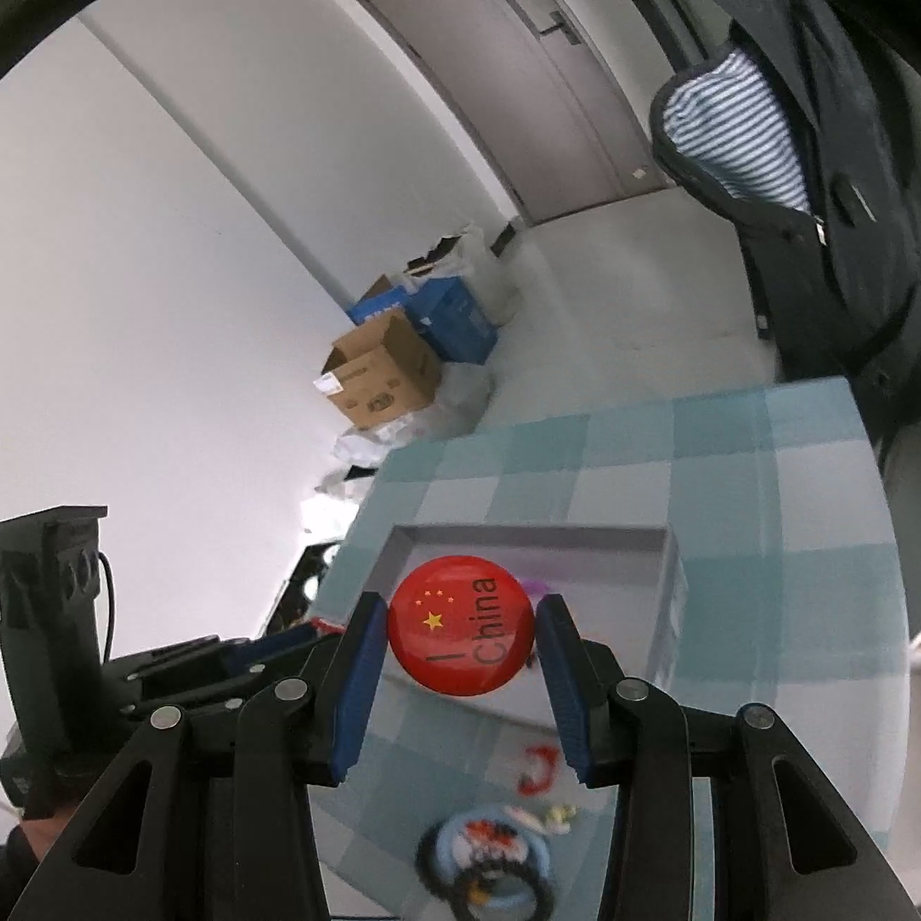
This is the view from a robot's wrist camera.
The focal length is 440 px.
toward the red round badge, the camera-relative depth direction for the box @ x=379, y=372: closer
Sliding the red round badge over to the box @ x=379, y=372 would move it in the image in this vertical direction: up.
